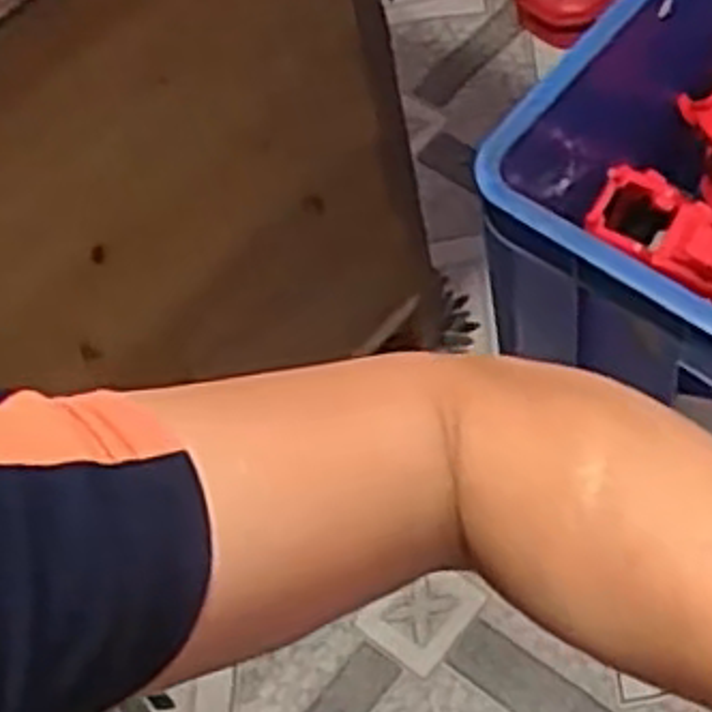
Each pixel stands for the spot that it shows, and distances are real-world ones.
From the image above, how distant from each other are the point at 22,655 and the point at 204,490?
5.1cm

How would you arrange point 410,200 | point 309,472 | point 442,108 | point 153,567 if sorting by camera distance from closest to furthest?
point 153,567 → point 309,472 → point 410,200 → point 442,108

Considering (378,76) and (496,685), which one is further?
(496,685)

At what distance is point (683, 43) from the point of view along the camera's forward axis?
3.218ft

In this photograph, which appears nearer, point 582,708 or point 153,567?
point 153,567

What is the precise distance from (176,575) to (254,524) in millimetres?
22

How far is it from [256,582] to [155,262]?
0.54 meters

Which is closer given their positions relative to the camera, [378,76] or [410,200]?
[378,76]

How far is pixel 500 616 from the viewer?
102.5 centimetres

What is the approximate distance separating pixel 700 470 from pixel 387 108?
62.8cm

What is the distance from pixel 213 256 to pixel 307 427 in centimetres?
55.5

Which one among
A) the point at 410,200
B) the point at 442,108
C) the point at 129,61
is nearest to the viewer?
the point at 129,61

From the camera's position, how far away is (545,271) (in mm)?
832

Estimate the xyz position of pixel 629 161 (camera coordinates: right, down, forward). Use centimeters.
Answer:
(23.9, -17.0, 103.3)

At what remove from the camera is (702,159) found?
107.4 centimetres

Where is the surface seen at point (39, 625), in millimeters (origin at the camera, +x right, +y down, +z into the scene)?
(-63, 54, 261)

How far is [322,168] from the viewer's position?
90.4 cm

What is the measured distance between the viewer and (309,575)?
0.986 feet

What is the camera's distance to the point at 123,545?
275 millimetres

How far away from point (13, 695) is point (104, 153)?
50.5cm

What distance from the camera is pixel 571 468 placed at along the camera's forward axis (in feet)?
1.03

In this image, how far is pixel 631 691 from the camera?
0.98 metres

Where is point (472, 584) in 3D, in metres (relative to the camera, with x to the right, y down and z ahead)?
(0.102, 0.196, 1.050)
